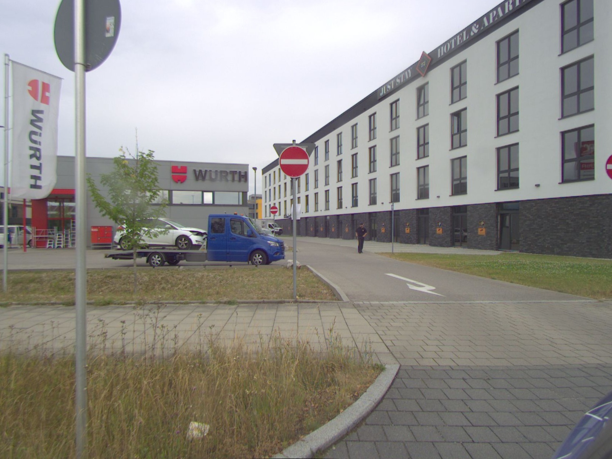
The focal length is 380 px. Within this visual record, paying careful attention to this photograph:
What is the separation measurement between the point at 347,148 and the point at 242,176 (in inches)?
663

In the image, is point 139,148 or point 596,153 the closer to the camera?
point 139,148

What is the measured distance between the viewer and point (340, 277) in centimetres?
1065

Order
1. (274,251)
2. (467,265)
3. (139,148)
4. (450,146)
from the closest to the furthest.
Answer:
(139,148) < (467,265) < (274,251) < (450,146)

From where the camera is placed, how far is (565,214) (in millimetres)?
19672

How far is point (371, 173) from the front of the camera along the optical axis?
38.6 m

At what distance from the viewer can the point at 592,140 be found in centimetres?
1877

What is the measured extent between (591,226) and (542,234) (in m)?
2.57

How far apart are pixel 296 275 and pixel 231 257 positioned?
19.1ft

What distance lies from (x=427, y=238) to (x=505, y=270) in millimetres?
19164

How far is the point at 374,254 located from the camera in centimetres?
2093

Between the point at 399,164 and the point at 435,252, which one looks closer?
the point at 435,252

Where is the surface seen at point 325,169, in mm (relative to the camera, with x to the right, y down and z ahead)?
(2538, -7733, 50811)

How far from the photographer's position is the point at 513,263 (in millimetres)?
13735

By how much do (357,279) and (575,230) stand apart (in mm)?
14922

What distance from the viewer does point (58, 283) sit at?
1417 cm

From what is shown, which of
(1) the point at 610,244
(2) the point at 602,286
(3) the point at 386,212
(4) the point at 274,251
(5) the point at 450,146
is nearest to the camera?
(2) the point at 602,286

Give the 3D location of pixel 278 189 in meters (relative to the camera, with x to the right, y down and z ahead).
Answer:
(-5.36, -7.48, 74.12)

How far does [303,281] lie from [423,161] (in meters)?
23.8

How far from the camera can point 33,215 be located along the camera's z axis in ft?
99.3

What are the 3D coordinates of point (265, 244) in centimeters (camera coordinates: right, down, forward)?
(-174, 64, 1612)

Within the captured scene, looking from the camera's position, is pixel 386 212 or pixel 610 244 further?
pixel 386 212

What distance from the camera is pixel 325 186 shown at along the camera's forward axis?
50.6 m
